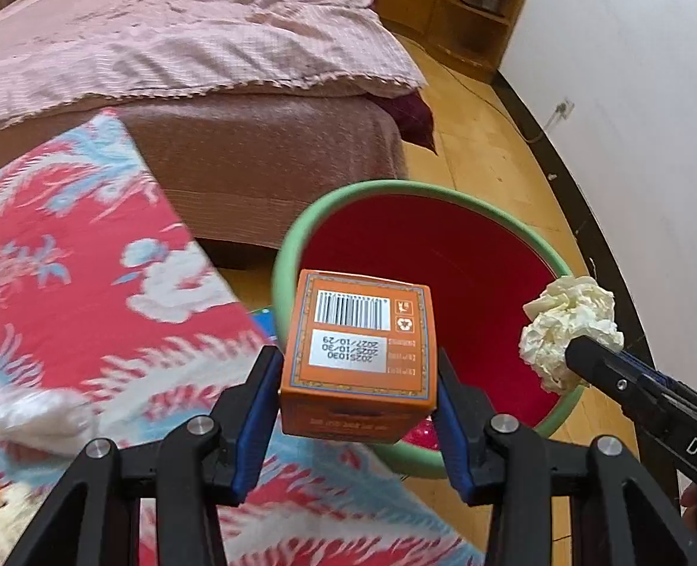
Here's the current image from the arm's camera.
Estimate how far from the lens pixel x=346, y=472 is. -> 155 millimetres
Which is nearer to us in this shot, pixel x=89, y=315 or pixel x=290, y=521? -> Pixel x=290, y=521
Give the depth of pixel x=135, y=456 relative to the camera. -> 69 millimetres
Work out which of pixel x=553, y=230 and pixel x=197, y=171 is closer to the camera. -> Pixel x=197, y=171
Now find how far pixel x=553, y=230 is from pixel x=89, y=315. -> 1362 millimetres
If I drew a straight line from pixel x=290, y=521 to pixel x=197, y=171, how long would it be? -> 597 millimetres
How far apart, point to point, are pixel x=554, y=203 and pixel x=135, y=456? -> 1542 millimetres
